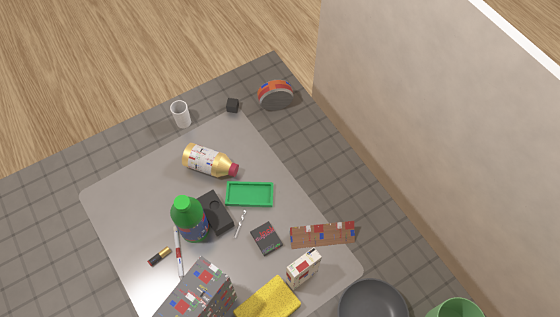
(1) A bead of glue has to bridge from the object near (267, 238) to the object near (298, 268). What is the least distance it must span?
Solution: 6.3 centimeters.
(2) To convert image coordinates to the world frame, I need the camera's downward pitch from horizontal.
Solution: 62°.
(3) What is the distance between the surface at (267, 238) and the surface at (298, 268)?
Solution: 14.5 centimeters.
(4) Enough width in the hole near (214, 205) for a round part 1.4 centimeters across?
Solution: Yep.
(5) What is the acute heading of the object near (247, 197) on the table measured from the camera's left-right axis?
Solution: 2°.
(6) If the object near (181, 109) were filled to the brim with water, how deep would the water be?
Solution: 6.1 centimeters.
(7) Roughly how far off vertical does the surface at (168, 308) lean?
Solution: 90°.
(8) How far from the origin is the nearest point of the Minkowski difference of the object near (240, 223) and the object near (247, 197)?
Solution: 1.1 centimeters.
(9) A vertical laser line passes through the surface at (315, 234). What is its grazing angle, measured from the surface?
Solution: 44°.
